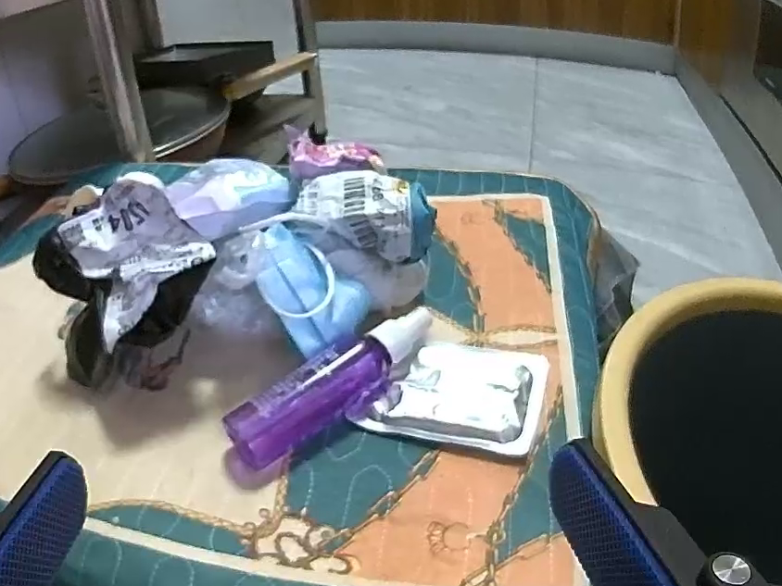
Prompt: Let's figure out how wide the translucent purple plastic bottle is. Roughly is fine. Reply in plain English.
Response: From the image, the width of the translucent purple plastic bottle is estimated at 4 cm.

